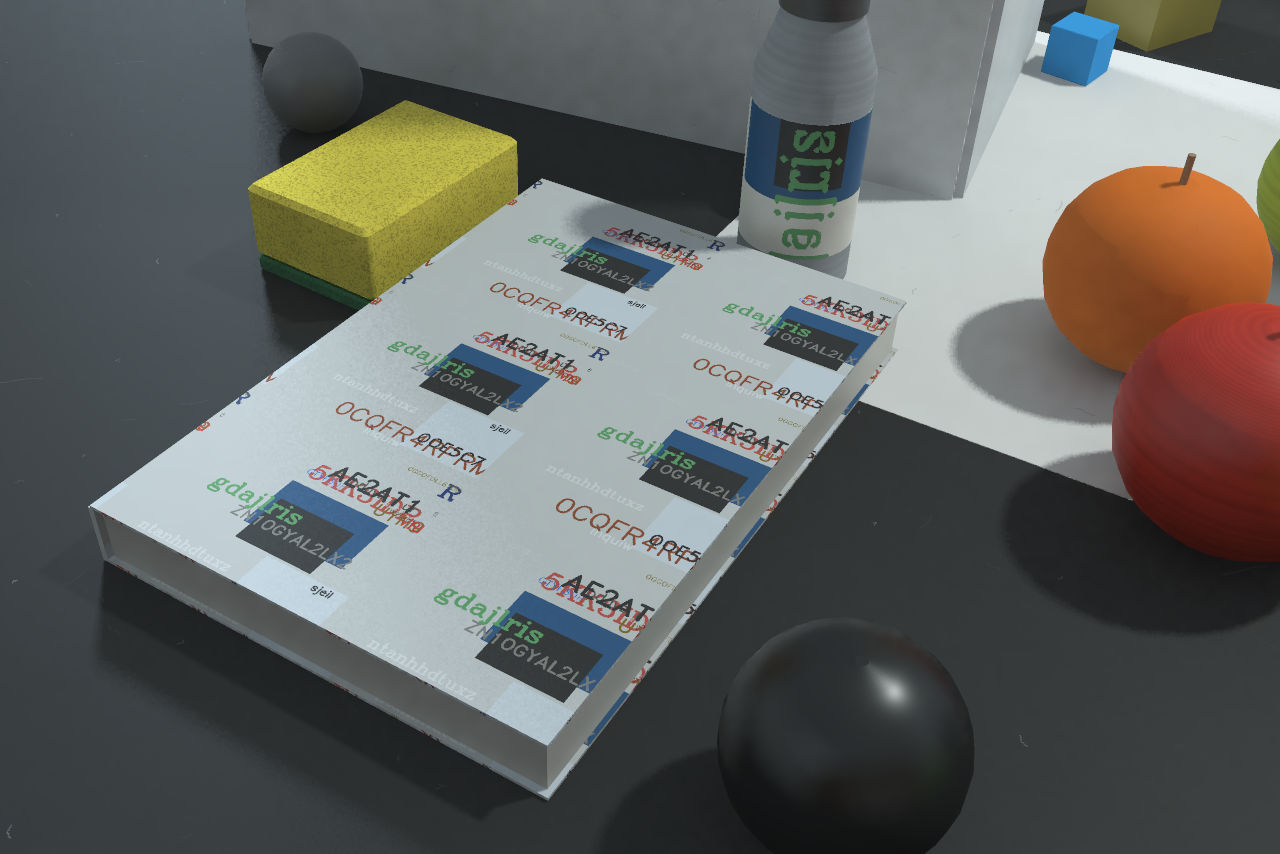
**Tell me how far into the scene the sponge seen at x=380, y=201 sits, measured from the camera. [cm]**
46.6 cm

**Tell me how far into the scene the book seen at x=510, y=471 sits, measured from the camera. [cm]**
38.0 cm

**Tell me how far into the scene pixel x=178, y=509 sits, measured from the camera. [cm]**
36.3 cm

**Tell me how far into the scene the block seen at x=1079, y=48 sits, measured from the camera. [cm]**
63.4 cm

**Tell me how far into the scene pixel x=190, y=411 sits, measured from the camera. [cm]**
42.9 cm

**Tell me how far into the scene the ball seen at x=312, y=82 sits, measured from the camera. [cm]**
54.8 cm

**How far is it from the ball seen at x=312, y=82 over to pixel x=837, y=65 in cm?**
22.6 cm

